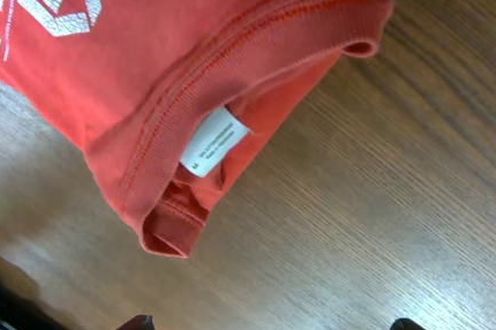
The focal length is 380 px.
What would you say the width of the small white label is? 0.017 m.
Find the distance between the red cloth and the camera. 0.153 m.
